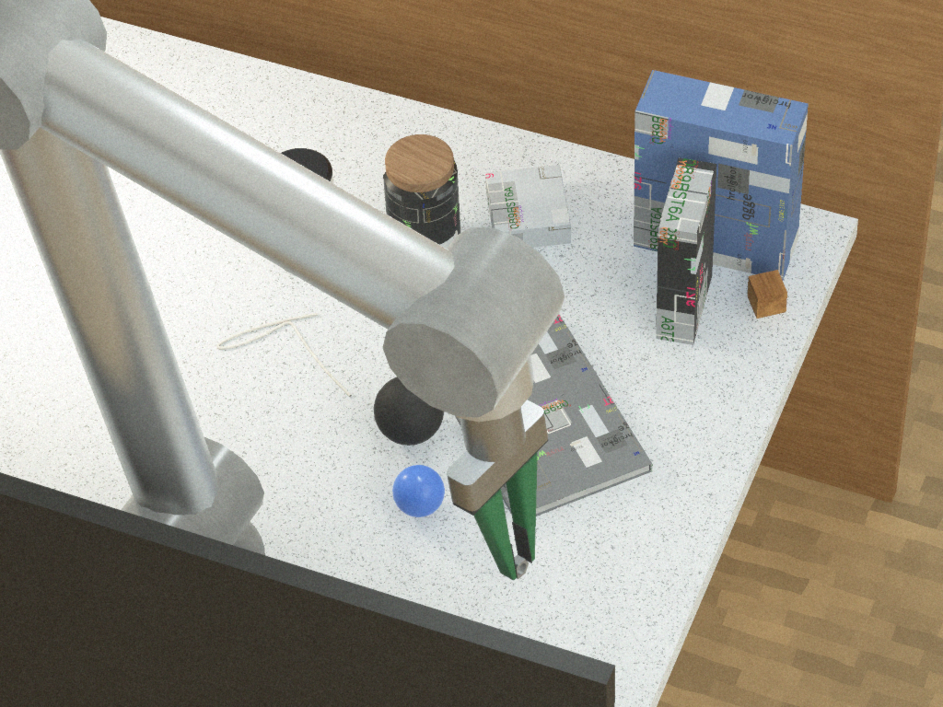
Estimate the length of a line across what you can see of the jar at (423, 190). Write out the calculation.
Real span ≈ 7.0 cm
Edges: (385, 193), (457, 189)
Span in the image = √((457 - 385)² + (193 - 189)²) = 72 px
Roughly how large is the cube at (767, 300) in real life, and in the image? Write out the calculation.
Real span ≈ 4.1 cm
Edges: (762, 274), (771, 315)
Span in the image = √((771 - 762)² + (315 - 274)²) = 42 px
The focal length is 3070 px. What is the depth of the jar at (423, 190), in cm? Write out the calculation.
Depth = focal length × real span / span in the image = 3070 × 7.0 / 72 = 298.5 cm
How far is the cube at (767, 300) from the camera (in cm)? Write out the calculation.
Depth = focal length × real span / span in the image = 3070 × 4.1 / 42 = 299.7 cm
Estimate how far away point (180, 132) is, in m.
2.297
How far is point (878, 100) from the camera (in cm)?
334.6
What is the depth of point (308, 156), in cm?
297.3
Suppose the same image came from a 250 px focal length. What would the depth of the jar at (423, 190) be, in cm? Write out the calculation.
Depth = focal length × real span / span in the image = 250 × 7.0 / 72 = 24.3 cm
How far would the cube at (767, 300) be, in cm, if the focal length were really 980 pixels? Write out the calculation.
Depth = focal length × real span / span in the image = 980 × 4.1 / 42 = 95.7 cm
